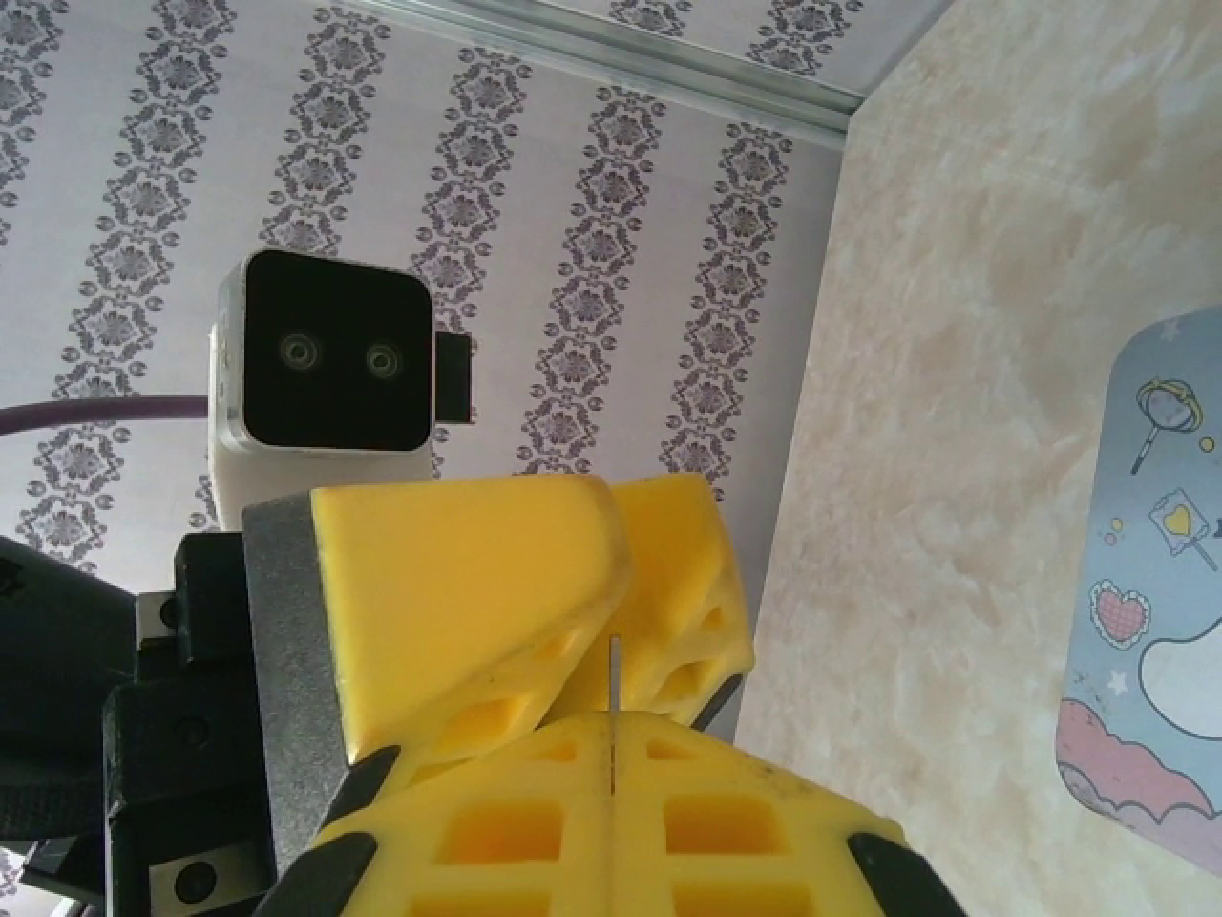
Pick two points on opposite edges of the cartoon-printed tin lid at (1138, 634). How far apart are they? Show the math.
Physical size ≈ 12.7 cm
Edges: (1138, 335), (1138, 833)
Size in the image = 833 − 335 = 498 px
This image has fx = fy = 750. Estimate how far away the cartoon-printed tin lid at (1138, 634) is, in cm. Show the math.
Distance from the camera = focal length × physical size / size in the image = 750 × 12.7 / 498 = 19.1 cm
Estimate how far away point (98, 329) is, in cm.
65.4
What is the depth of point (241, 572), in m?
0.14
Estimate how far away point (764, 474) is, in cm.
73.1
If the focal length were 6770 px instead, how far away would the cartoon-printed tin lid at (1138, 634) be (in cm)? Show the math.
Distance from the camera = focal length × physical size / size in the image = 6770 × 12.7 / 498 = 172.6 cm
